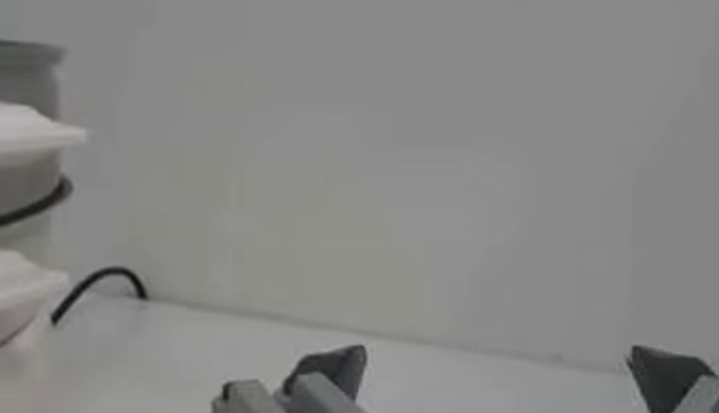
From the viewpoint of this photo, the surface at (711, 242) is 0.483m away.
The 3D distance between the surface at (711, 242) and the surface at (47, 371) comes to 0.435m.
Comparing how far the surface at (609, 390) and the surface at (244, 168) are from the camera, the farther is the surface at (244, 168).
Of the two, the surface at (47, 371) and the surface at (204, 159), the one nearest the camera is the surface at (47, 371).
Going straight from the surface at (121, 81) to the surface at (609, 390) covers 0.474m.
